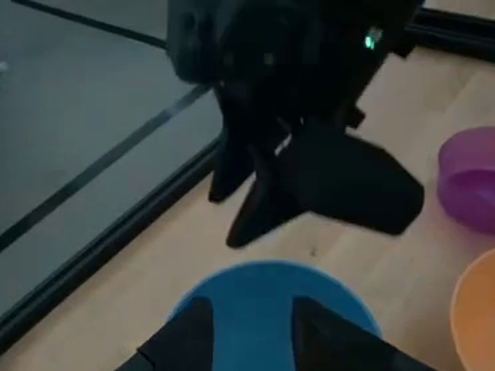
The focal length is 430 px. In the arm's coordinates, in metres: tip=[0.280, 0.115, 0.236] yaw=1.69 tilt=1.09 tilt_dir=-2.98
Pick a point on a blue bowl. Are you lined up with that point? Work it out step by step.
Blue bowl: pixel (273, 287)
Spot straight below the gripper: below the image
Error right in the image: about 0.018 m
Error up in the image: about 0.140 m
Image right, in the arm's axes = (cos(yaw), sin(yaw)) = (cos(1.69), sin(1.69)) = (-0.119, 0.993)
Image up, in the arm's axes = (-sin(yaw), cos(yaw)) = (-0.993, -0.119)
Move = error right * image right + error up * image up = 0.018 * (-0.119, 0.993) + 0.140 * (-0.993, -0.119) = (-0.141, 0.001) m
Target = tip + move = (0.280, 0.115) + (-0.141, 0.001) = (0.139, 0.116) m
Distance to move = sqrt((-0.141)^2 + 0.001^2) = 0.141 m
Lined up (within 0.02 m)? 0.141 >= 0.02, so no
